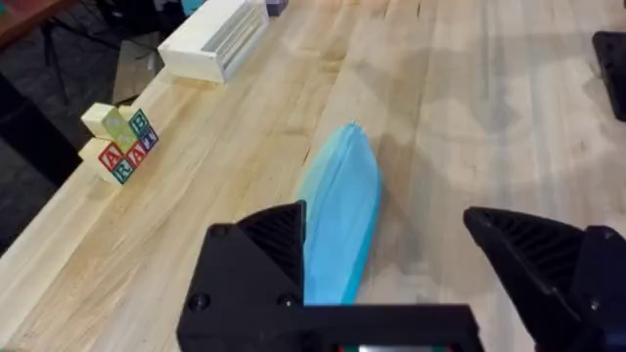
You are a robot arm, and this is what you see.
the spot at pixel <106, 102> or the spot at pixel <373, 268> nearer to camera the spot at pixel <373, 268>
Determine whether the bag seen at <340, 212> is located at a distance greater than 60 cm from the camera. nope
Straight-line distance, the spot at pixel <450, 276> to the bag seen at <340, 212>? 13.5 cm
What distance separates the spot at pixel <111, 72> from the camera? 216.5 cm
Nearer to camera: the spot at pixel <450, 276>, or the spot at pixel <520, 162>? the spot at pixel <450, 276>
